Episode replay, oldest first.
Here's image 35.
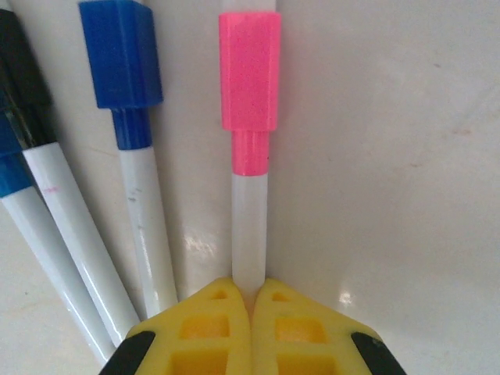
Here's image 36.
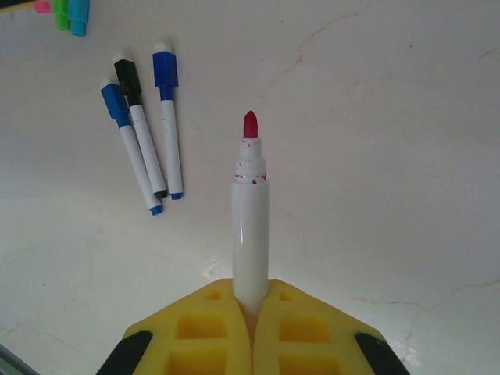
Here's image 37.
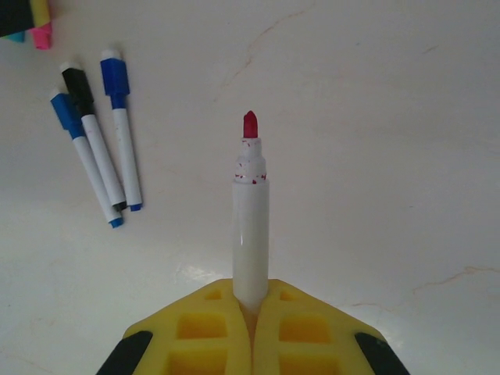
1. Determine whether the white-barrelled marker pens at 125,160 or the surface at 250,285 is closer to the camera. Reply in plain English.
Of the white-barrelled marker pens at 125,160 and the surface at 250,285, the one in front from the camera's view is the surface at 250,285.
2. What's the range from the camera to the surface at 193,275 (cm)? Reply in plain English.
The surface at 193,275 has a depth from the camera of 21.2 centimeters.
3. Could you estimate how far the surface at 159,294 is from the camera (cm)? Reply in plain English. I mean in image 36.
Looking through the camera, the surface at 159,294 is about 24.6 centimeters away.
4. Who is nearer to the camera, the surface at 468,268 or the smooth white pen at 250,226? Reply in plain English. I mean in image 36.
Of the surface at 468,268 and the smooth white pen at 250,226, the camera is closer to the smooth white pen at 250,226.
